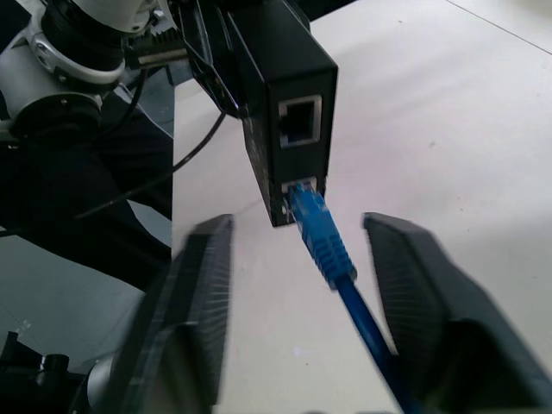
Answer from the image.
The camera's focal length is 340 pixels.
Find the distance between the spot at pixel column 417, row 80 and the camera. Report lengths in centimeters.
Approximately 34.5 cm.
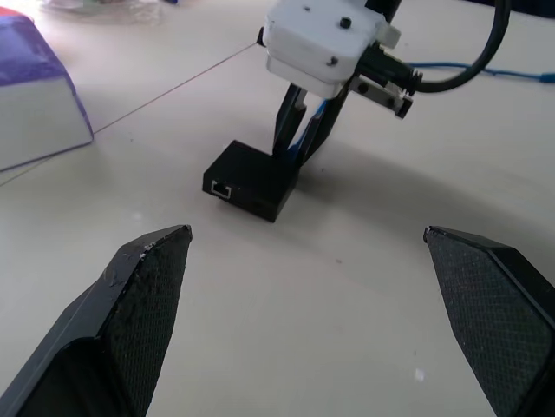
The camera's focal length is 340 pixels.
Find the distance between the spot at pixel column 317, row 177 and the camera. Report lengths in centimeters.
Approximately 25.5 cm.
